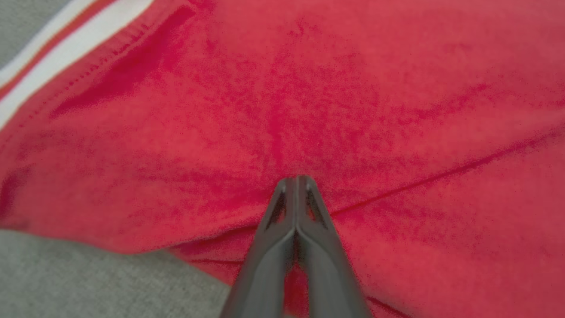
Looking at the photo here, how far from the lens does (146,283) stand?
0.105 metres

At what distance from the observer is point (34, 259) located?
0.114 m

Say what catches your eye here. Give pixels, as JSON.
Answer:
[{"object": "red cloth", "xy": [381, 91]}]

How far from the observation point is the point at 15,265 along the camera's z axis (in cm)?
11.3

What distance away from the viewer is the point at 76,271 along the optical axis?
0.356ft

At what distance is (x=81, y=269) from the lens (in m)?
0.108
